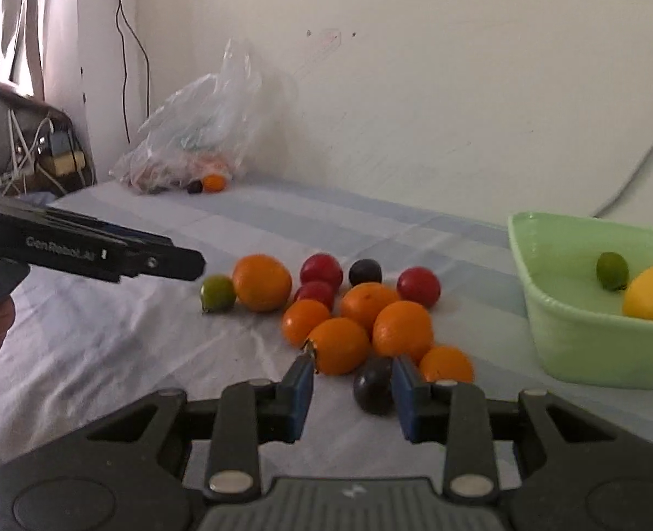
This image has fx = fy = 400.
Let me know the depth of pixel (301, 17). -> It's about 49.8cm away.
Which one is less deep in the scene, pixel (171, 276) or pixel (251, 415)? -> Pixel (251, 415) is closest.
Pixel (452, 136) closer than 19cm to the lens? (yes/no) -> No.
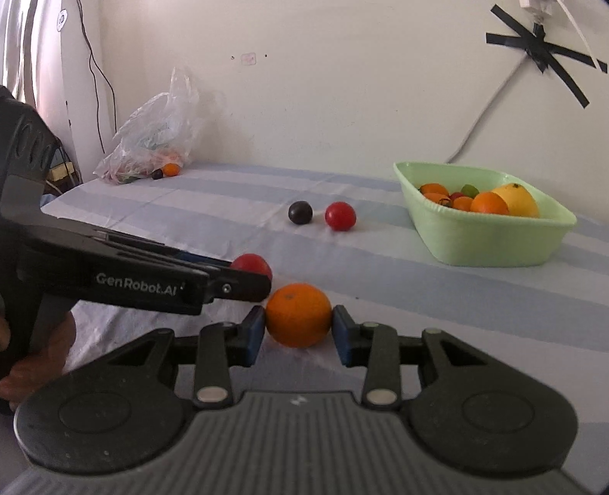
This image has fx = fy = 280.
Let me know the depth of pixel (446, 216). -> It's about 18.8cm away.
Which one is less deep in the scene, pixel (86, 336) or pixel (504, 93)? -> Pixel (86, 336) is closest.
Pixel (220, 276) closer than 30cm to the lens? (yes/no) -> Yes.
